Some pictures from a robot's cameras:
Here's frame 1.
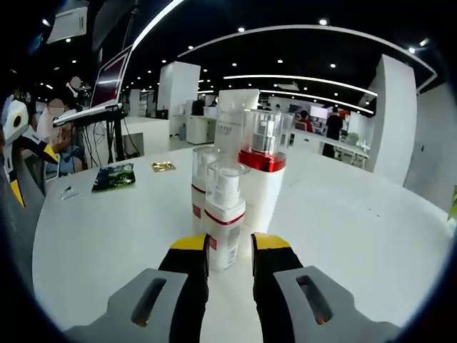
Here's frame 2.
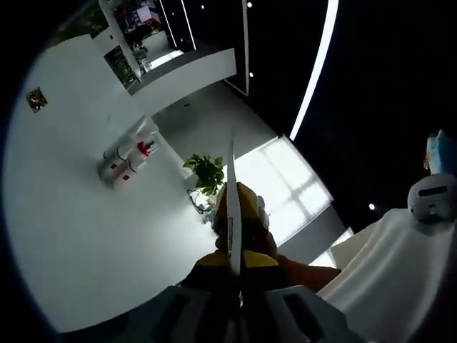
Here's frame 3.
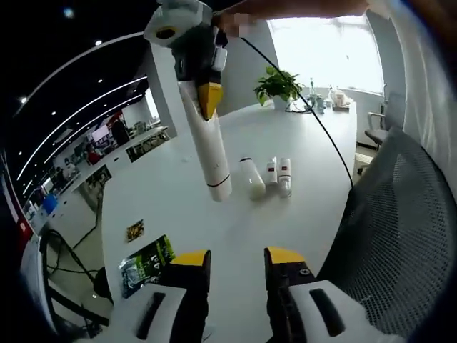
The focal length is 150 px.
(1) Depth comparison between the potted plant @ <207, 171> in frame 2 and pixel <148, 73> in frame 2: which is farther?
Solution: Probably pixel <148, 73> in frame 2.
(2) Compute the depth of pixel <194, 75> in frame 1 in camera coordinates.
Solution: Roughly 3.95 meters from the viewpoint.
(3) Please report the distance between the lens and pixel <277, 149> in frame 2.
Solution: Its depth is about 2.93 meters.
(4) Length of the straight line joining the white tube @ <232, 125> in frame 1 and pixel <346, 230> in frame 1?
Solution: I'd say 0.28 meters.
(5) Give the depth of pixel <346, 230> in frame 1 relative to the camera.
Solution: Close to 0.21 meters.
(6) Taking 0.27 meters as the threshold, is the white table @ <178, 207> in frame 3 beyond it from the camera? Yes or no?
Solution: Yes
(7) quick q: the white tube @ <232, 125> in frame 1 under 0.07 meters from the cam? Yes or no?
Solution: No
